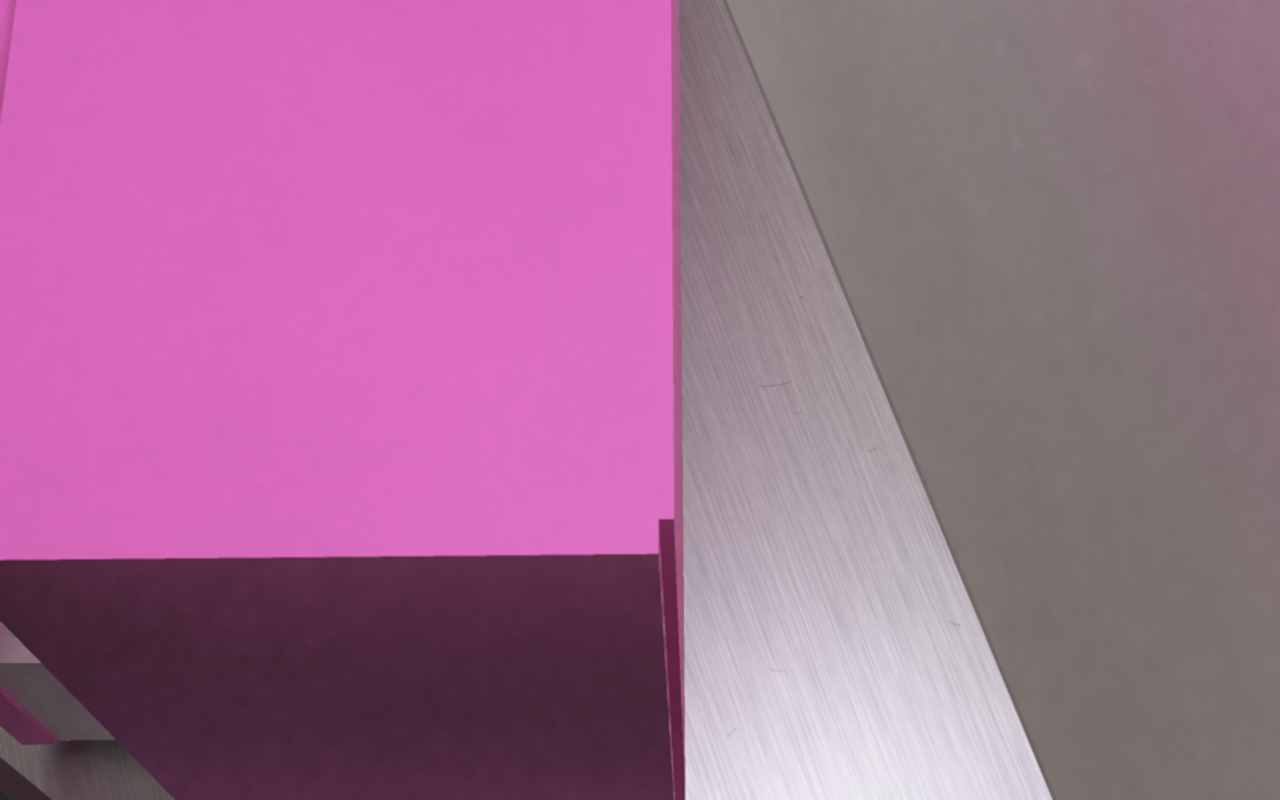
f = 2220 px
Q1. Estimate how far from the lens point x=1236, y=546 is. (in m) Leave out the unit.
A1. 0.928

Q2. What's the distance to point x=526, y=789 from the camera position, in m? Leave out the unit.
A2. 0.704

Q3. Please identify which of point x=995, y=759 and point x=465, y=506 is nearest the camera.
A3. point x=465, y=506

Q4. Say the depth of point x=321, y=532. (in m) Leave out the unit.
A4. 0.498

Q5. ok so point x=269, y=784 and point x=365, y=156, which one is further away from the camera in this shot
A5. point x=269, y=784

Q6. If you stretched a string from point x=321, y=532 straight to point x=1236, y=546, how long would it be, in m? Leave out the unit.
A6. 0.537

